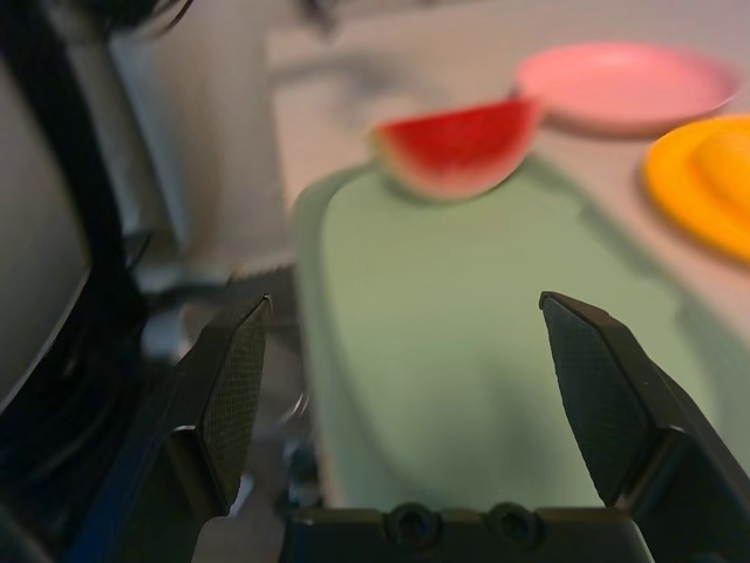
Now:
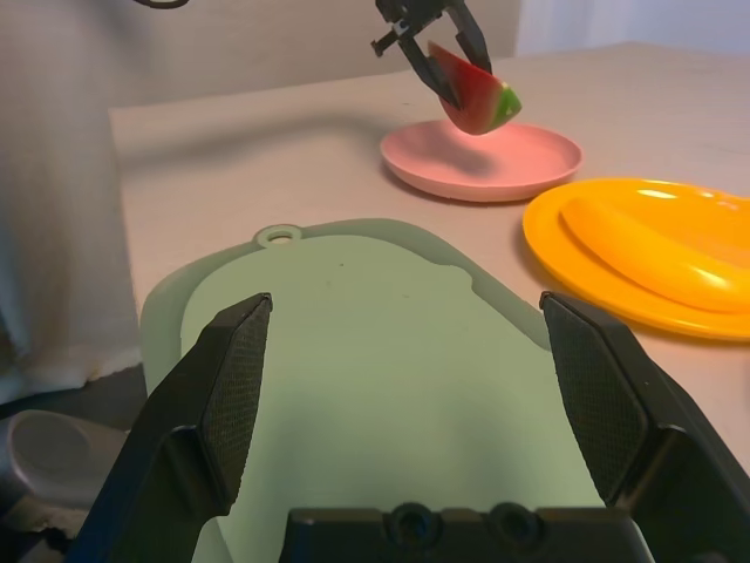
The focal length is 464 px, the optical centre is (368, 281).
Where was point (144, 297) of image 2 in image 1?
[291, 202]
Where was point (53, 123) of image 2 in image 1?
[213, 45]
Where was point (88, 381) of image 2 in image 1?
[229, 281]
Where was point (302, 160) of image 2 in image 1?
[434, 85]
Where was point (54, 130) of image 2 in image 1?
[214, 51]
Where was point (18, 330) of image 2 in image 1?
[180, 228]
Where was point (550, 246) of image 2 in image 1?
[670, 185]
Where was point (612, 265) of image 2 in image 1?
[736, 208]
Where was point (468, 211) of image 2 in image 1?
[592, 144]
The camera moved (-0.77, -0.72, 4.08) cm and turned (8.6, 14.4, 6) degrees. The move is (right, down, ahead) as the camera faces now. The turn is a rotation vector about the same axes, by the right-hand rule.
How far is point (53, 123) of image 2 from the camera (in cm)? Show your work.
In image 1: (213, 45)
Lens distortion: small
Corrected for the turn = (213, 45) rotated by (-8.6, -14.4, -6) degrees = (61, 127)
Parallax in x = 61 − 53 = 8 px, too small to triangulate
Estimated depth ≈ 82.0 cm
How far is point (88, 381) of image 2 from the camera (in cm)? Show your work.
In image 1: (229, 281)
Lens distortion: small
Corrected for the turn = (229, 281) rotated by (-8.6, -14.4, -6) degrees = (90, 379)
Parallax in x = 90 − 88 = 2 px, too small to triangulate
Estimated depth ≈ 110.3 cm
